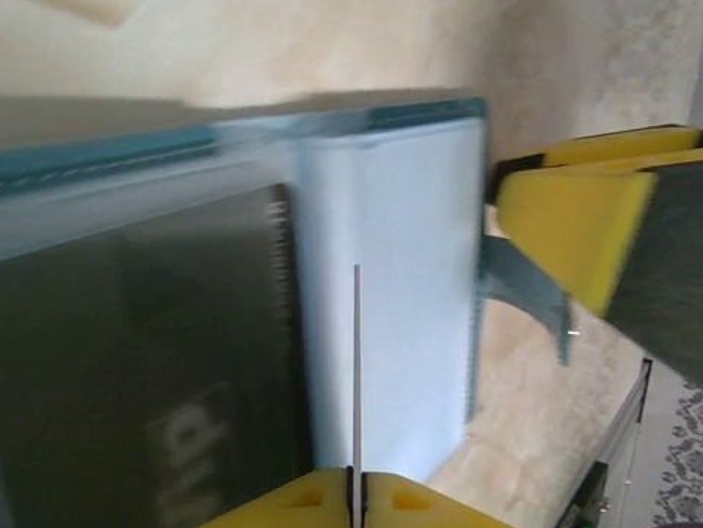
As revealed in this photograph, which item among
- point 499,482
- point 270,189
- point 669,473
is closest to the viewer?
point 270,189

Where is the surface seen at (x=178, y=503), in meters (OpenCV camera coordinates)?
(-0.029, 0.040, 0.096)

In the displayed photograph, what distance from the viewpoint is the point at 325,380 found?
0.118 m

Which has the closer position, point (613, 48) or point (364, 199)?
point (364, 199)

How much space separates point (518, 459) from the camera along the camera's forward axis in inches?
10.96

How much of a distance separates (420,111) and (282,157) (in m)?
0.053

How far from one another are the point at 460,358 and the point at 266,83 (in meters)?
0.100

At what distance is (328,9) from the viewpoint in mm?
113

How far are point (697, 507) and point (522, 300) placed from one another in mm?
644

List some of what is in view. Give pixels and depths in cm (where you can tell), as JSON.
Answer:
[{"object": "thin card", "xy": [356, 377]}, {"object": "dark card", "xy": [128, 405], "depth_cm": 8.5}]

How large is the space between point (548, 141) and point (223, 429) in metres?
0.178

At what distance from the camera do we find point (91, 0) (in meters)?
0.076

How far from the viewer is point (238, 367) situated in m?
0.102

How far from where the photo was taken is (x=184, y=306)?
0.298 ft

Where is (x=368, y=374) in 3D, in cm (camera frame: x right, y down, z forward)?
(0.4, 2.5, 12.8)

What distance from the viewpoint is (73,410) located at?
78mm

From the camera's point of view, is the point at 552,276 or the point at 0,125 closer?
the point at 0,125

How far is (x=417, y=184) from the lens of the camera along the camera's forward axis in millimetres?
132
